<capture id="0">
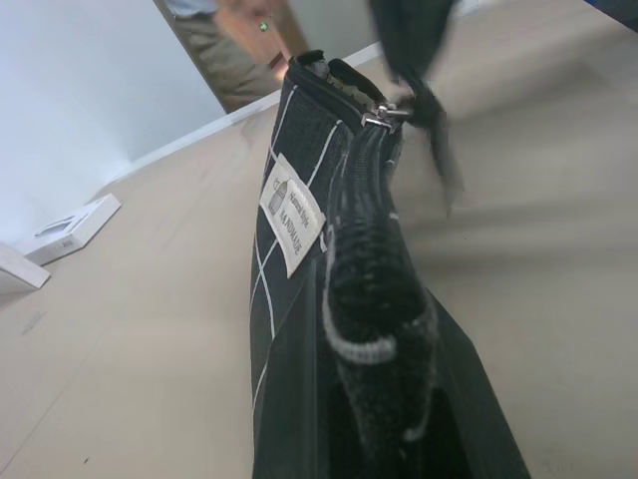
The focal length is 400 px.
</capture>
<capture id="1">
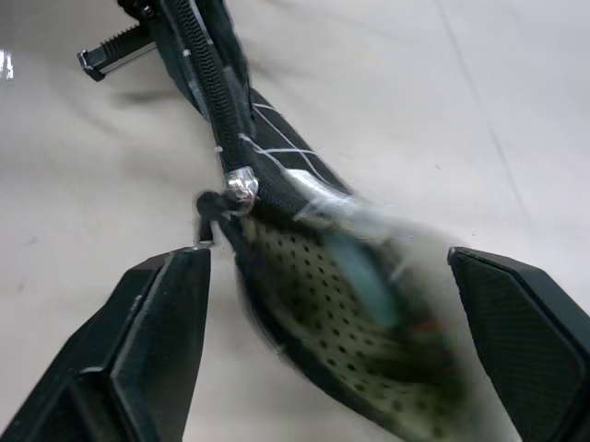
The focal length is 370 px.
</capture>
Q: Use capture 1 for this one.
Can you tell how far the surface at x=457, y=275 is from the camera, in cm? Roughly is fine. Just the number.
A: 10
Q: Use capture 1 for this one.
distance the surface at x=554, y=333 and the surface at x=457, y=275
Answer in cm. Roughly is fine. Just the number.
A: 4
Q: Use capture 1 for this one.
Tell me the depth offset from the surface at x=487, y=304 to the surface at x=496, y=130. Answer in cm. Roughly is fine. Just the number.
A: 25
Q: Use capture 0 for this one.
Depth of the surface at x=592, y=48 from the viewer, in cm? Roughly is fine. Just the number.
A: 27
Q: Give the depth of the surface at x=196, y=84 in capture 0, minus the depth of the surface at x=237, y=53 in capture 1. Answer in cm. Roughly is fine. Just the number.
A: 73
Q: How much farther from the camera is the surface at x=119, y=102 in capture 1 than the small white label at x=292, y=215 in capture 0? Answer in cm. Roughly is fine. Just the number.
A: 10
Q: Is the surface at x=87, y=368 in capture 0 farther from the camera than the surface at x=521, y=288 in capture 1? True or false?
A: true
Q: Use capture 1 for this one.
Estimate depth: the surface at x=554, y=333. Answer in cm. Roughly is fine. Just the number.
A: 6
